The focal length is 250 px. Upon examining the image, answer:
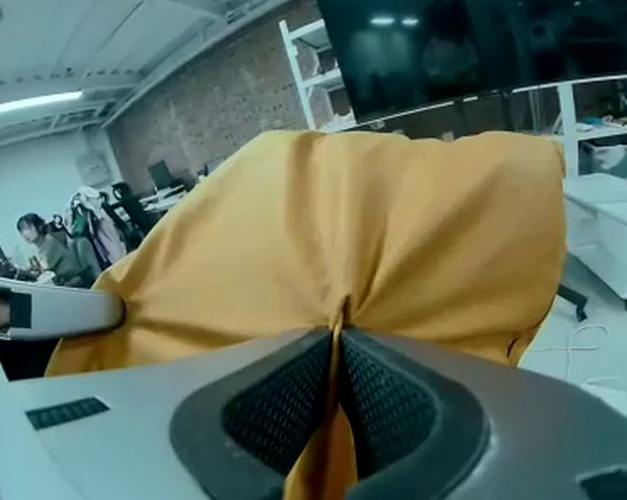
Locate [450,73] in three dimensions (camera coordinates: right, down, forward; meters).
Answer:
(0.520, -0.660, 0.739)

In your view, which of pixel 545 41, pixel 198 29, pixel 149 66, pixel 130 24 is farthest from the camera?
pixel 149 66

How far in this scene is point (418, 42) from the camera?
72.4 cm

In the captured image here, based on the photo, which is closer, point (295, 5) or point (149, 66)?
point (295, 5)

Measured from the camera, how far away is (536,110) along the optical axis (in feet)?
5.158

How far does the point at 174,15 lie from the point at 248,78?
1.161 m

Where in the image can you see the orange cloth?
(368, 244)

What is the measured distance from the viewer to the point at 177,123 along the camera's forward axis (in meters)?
3.102

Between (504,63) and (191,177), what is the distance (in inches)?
148.55

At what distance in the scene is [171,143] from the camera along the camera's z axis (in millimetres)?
3303

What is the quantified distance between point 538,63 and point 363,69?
0.700 metres

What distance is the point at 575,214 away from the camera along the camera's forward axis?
1039mm

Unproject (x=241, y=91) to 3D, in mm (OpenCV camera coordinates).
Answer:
(-877, -1811, 2585)

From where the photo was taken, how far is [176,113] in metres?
3.032

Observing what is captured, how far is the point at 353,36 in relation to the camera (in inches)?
32.29

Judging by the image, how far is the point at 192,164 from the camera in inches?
130.77

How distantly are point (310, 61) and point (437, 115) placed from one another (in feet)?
4.425

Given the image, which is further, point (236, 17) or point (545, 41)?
point (236, 17)
